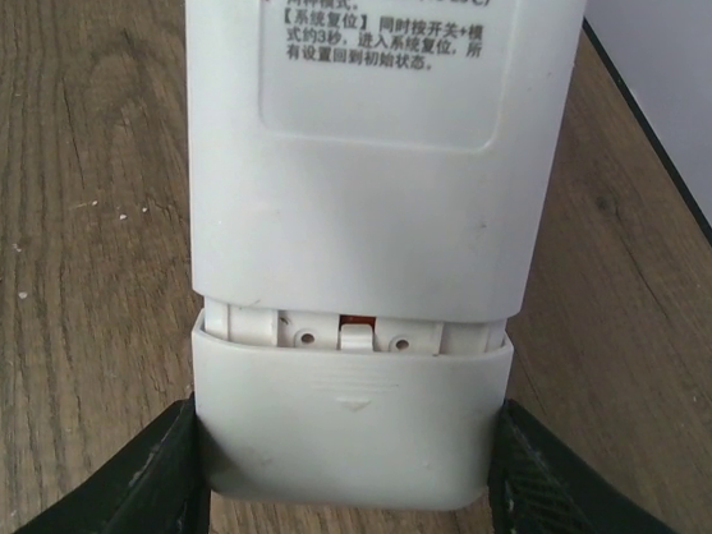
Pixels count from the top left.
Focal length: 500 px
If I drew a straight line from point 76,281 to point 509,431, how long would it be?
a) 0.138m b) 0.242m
b

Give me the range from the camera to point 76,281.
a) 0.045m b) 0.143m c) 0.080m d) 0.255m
d

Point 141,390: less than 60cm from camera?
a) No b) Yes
b

